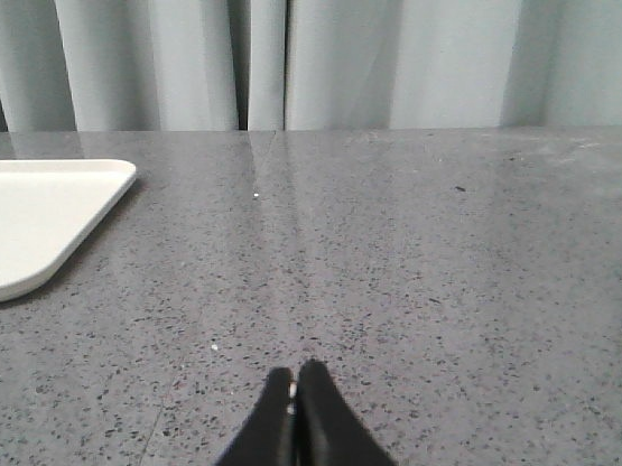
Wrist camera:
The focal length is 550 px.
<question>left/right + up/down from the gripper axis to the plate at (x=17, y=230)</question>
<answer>Left: 19.4 centimeters, then down: 4.6 centimeters</answer>
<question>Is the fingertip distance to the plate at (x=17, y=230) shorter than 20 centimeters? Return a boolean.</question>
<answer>False</answer>
